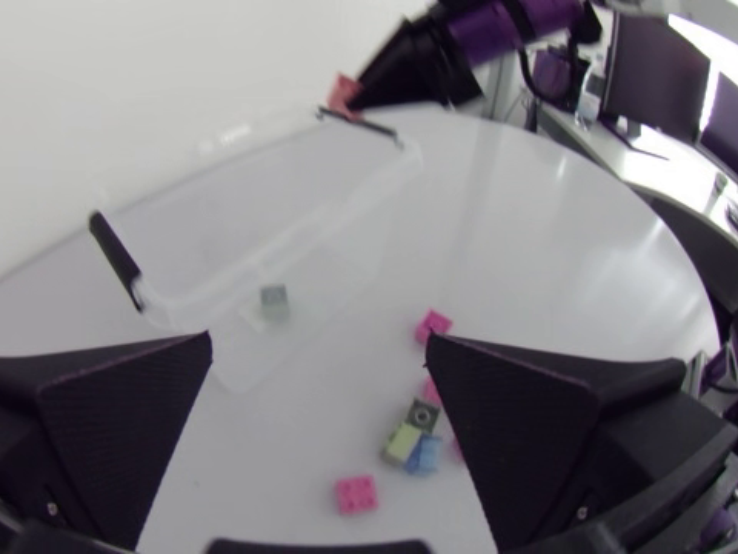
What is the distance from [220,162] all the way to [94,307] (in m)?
0.266

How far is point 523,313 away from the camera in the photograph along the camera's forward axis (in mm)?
426

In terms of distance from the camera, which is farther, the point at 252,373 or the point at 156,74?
the point at 156,74

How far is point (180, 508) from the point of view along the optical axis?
0.753 feet

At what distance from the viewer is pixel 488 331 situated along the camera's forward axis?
1.320 ft

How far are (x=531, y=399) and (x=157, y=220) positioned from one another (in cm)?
35.5

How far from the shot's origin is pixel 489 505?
0.071 meters

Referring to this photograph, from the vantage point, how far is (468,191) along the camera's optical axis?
610 millimetres

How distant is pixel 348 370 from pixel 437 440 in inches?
4.74

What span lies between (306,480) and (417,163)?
0.307m

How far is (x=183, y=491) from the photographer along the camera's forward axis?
24.2cm

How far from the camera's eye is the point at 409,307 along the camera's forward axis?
16.45 inches

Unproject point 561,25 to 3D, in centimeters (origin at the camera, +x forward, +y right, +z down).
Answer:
(17.4, 14.9, -17.3)

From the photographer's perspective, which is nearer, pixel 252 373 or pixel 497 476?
pixel 497 476

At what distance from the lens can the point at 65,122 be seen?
334mm

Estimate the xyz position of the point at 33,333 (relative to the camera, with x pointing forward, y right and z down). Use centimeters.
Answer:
(30.7, -45.2, 9.1)

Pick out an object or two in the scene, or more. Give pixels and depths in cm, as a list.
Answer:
- container (202, 216): 34.9 cm
- green brick (275, 302): 31.8 cm
